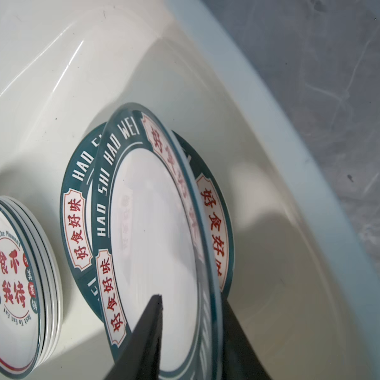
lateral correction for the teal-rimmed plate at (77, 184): Left.
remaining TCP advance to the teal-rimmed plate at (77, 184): 0.123 m.
